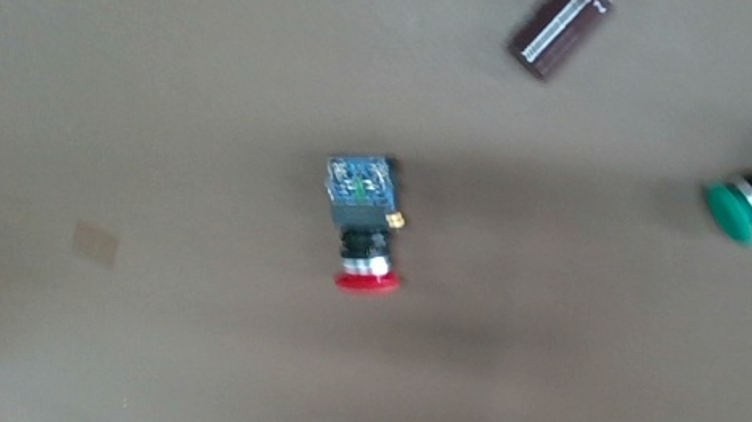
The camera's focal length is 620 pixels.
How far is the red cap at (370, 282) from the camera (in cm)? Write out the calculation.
Physical span ~ 3.7 cm
Opposite edges: (336, 284), (399, 282)
Span in pixels = sqrt((399 - 336)**2 + (284 - 282)**2) = 63 px
Depth = focal length * physical span / span in pixels = 620 * 3.7 / 63 = 36.4 cm
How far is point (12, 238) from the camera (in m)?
0.406
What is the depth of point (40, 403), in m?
0.445
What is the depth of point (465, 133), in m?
0.360
